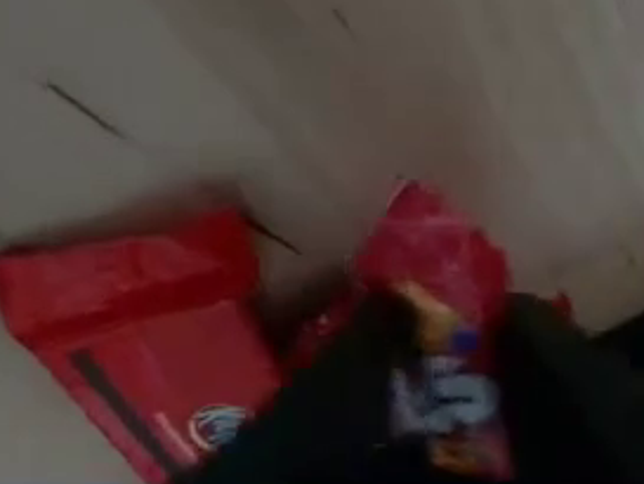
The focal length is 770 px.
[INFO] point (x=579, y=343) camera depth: 9cm
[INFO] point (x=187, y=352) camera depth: 12cm
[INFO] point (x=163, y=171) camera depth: 10cm
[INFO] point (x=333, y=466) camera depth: 6cm
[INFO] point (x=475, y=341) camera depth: 10cm
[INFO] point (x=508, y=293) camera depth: 10cm
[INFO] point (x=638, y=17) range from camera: 10cm
